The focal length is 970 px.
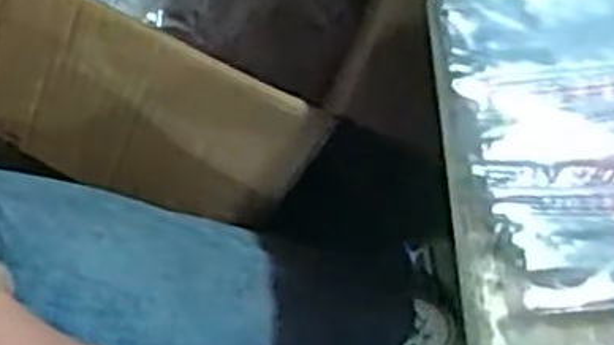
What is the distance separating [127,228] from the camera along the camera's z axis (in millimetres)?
535

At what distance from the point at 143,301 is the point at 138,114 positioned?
11.9 cm

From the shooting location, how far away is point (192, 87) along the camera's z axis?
0.545 meters

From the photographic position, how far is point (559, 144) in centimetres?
43.5

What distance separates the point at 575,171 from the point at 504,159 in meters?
0.029

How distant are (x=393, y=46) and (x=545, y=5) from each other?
10.5cm

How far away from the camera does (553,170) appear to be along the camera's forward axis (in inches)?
16.96

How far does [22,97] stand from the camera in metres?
0.596

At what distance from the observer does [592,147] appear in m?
0.439

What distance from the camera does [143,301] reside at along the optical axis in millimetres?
515

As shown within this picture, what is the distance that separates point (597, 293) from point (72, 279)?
248 millimetres

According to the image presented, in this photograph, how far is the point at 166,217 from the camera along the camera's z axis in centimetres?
55.5

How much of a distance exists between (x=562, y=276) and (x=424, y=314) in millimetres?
637

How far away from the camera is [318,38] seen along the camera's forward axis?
85.1 cm

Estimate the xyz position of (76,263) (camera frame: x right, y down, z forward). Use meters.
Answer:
(-0.121, 0.048, 0.501)

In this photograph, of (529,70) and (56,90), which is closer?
(529,70)

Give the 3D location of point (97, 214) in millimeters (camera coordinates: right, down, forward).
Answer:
(-117, 24, 534)

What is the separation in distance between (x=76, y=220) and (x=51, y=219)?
1.5 centimetres

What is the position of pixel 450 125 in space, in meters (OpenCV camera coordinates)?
(0.062, -0.021, 0.444)
